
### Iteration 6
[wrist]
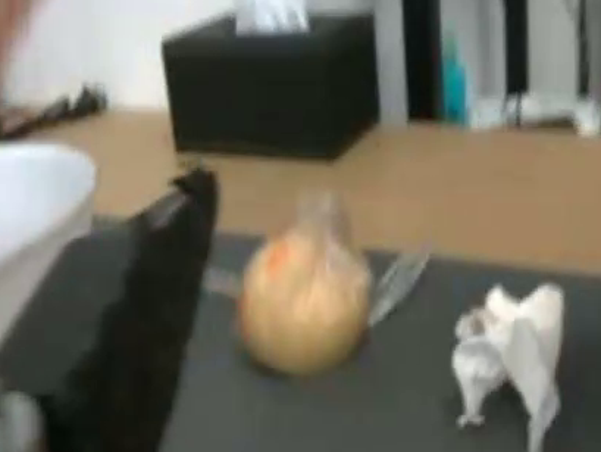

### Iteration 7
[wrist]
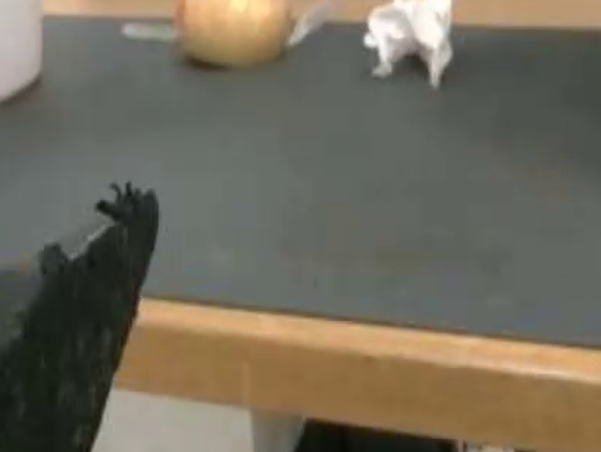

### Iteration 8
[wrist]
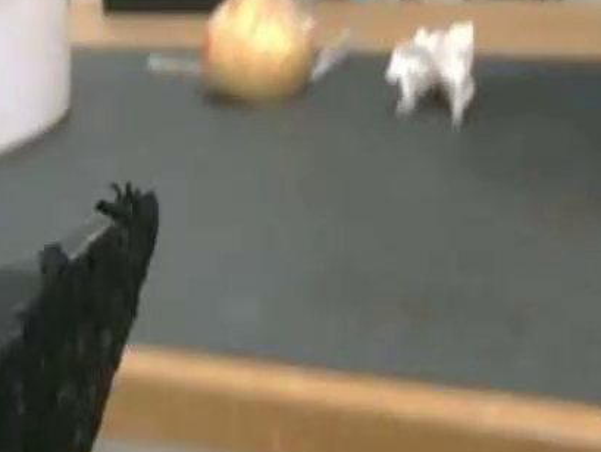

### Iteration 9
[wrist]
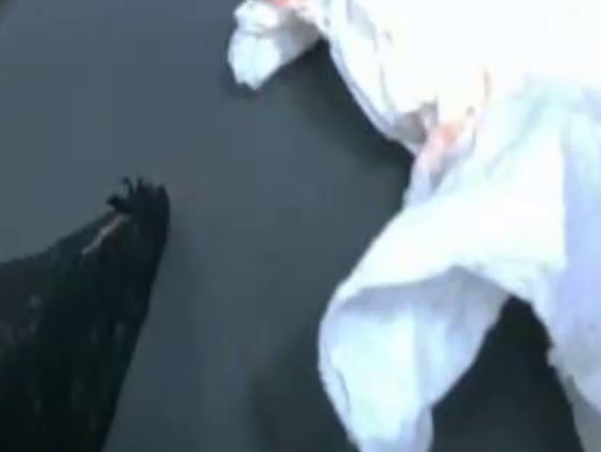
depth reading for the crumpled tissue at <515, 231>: 3.3 inches
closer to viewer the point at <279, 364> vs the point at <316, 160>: The point at <279, 364>
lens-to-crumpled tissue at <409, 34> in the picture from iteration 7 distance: 18.6 inches
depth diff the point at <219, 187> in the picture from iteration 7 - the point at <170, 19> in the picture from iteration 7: -13.5 inches
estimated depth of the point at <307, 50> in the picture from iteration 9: 5.8 inches
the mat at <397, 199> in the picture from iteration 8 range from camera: 14.3 inches
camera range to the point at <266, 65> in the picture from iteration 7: 20.2 inches
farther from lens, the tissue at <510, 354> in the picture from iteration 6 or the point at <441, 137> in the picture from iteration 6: The point at <441, 137> in the picture from iteration 6
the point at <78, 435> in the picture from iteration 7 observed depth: 4.0 inches
